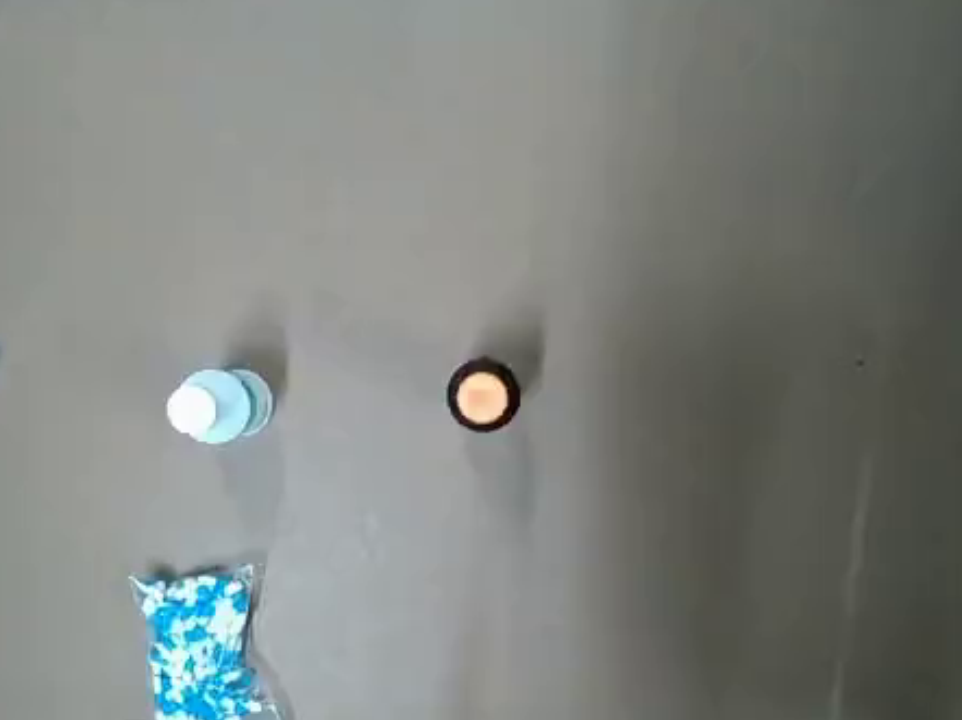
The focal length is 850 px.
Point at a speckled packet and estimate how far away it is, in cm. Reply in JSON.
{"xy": [214, 703], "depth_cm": 60.8}
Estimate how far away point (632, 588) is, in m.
0.588
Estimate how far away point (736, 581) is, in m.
0.584
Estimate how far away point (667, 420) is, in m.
0.575
